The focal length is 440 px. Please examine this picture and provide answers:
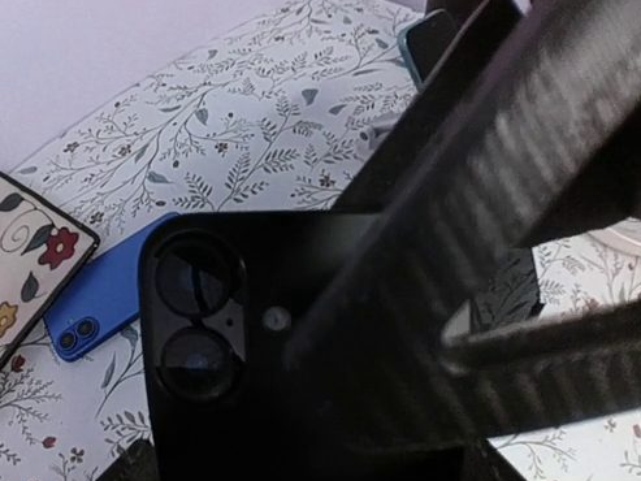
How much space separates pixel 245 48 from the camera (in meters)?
0.536

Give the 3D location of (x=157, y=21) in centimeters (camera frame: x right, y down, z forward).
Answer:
(-19.9, -27.0, 47.6)

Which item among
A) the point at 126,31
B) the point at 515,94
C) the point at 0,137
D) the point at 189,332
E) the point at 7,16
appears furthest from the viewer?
the point at 126,31

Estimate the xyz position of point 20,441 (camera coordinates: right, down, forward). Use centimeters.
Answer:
(-22.0, 14.9, 25.2)

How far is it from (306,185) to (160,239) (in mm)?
305

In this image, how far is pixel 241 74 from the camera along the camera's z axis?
49.6 centimetres

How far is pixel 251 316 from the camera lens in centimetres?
8.8

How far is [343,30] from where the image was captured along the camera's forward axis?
1.827ft

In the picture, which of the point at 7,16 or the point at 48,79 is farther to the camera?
the point at 48,79

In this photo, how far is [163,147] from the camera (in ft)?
1.398

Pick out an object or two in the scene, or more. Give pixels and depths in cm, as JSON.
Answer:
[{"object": "blue phone", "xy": [111, 299], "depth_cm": 31.6}, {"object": "black phone", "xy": [233, 455], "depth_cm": 8.8}]

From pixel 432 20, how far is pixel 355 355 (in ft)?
1.051

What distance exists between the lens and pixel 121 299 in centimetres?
31.6

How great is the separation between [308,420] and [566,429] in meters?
0.257

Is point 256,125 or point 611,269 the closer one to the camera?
point 611,269

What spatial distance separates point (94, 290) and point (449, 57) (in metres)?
0.319

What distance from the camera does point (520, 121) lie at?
31 millimetres

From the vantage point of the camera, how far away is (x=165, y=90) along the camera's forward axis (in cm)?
48.6
